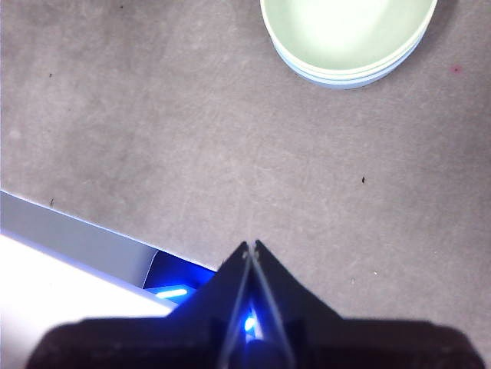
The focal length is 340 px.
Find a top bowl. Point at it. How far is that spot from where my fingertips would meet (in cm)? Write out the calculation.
Where the fingertips would meet: at (251, 250), depth ≈ 13.4 cm
Top bowl: at (330, 38), depth ≈ 35.3 cm
Forward = object depth - fingertip depth = 35.3 - 13.4 = 21.9 cm
Right of the fingertips ≈ 8.0 cm
Down from the fingertips ≈ -17.3 cm
Straight-line distance = √(forward² + right² + down²) = √(21.9² + 8.0² + (-17.3)²) = 29.0 cm
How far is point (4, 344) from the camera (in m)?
0.397
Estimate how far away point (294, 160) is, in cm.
34.9
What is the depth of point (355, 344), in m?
0.054
